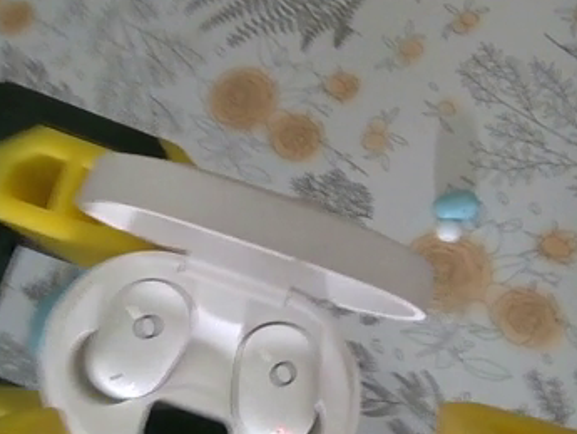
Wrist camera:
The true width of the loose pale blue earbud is 2 cm.
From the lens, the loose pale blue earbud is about 32 cm away.
